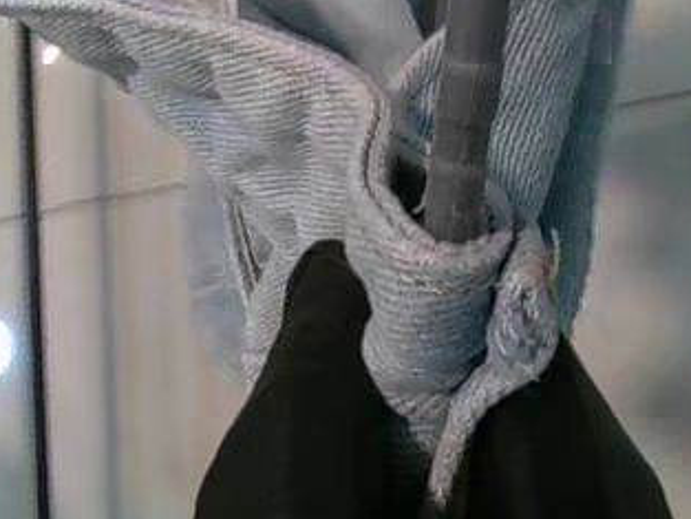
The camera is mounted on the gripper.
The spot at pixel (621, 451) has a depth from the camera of 3 in.
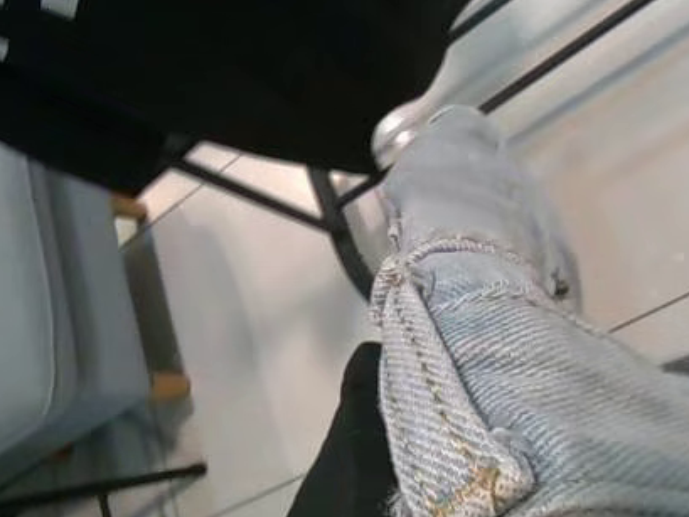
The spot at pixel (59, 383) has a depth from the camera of 32 in.
